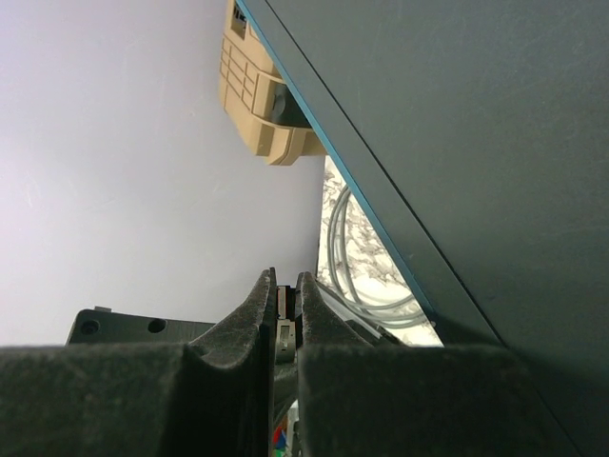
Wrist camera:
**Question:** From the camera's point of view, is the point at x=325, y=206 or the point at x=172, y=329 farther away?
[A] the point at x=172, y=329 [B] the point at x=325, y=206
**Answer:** [B] the point at x=325, y=206

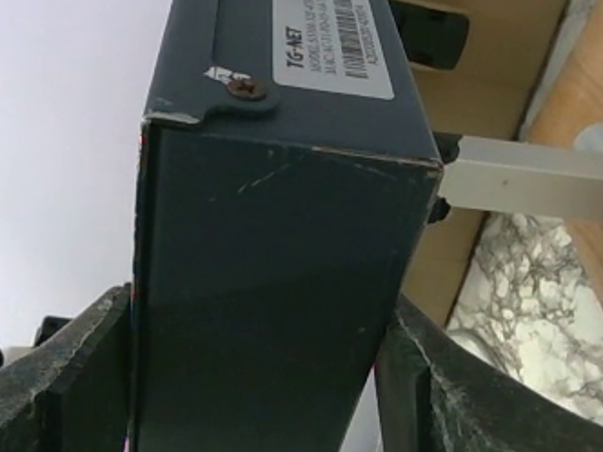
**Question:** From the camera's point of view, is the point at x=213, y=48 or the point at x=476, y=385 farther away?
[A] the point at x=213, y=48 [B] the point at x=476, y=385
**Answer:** [A] the point at x=213, y=48

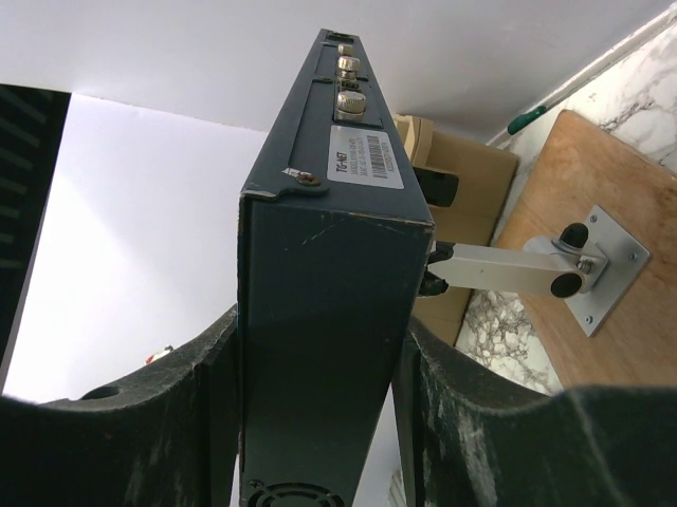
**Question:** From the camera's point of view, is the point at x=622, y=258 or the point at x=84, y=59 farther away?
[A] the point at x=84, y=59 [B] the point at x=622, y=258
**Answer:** [A] the point at x=84, y=59

